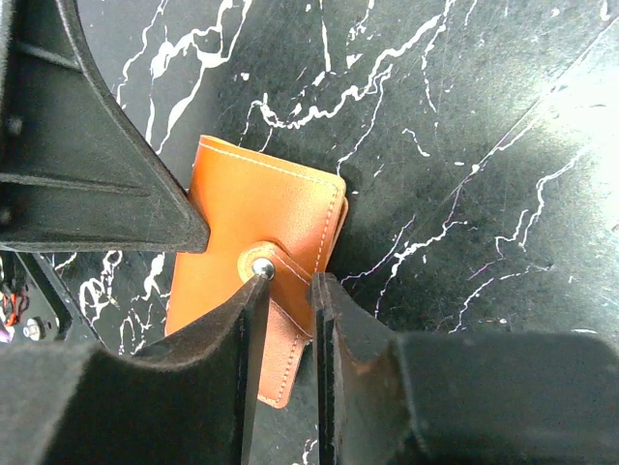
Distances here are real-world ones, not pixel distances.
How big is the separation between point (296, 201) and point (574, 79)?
96mm

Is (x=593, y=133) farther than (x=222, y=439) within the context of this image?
Yes

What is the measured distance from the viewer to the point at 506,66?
0.387 feet

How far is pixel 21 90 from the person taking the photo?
0.373 ft

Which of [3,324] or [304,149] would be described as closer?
[304,149]

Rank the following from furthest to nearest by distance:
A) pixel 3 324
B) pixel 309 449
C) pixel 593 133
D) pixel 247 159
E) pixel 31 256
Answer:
1. pixel 3 324
2. pixel 31 256
3. pixel 309 449
4. pixel 247 159
5. pixel 593 133

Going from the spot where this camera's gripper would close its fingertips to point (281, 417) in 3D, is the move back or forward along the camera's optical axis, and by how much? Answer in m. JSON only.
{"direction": "forward", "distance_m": 0.038}

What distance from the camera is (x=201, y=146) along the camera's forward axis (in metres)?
0.16

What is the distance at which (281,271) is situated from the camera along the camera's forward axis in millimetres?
152

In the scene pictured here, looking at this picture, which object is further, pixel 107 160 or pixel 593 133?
pixel 107 160

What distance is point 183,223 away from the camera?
15.7 cm

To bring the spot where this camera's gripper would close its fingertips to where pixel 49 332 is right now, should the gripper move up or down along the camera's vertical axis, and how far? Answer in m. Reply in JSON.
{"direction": "down", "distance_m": 0.059}

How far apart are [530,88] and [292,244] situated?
0.313ft

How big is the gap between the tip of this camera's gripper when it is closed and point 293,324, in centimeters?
2.1

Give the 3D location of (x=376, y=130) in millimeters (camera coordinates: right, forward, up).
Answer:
(25, 142, 40)

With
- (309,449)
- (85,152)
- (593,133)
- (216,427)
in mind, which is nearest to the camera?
(216,427)

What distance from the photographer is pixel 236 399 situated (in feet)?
0.26

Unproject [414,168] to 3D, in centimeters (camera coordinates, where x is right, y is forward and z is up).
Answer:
(3.8, 13.7, 2.4)

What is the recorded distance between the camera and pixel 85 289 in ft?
0.87

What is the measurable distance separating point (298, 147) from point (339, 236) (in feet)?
0.14

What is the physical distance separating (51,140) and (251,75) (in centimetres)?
8.4

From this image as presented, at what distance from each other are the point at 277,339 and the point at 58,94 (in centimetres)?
11.7

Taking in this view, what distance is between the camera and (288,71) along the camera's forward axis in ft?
0.52

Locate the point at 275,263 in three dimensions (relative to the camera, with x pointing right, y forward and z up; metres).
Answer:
(-0.014, 0.152, -0.011)

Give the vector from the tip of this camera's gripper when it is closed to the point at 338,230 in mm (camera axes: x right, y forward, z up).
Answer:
(20, 4, 19)

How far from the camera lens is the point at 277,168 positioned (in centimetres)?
14.9

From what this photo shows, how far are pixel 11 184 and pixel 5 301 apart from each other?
262mm
